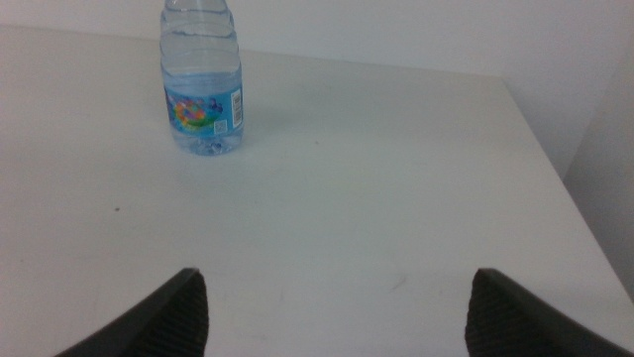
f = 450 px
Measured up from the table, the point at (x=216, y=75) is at 7.5 cm.
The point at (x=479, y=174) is 0.0 cm above the table.
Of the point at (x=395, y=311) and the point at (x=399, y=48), the point at (x=395, y=311) is lower.
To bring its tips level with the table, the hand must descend 14.0 cm.
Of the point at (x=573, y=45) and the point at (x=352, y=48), the point at (x=352, y=48) is lower.
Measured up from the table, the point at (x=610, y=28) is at 7.7 cm.
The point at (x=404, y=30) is 4.7 cm above the table.
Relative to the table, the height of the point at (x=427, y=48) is 2.7 cm.
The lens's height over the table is 23.6 cm.
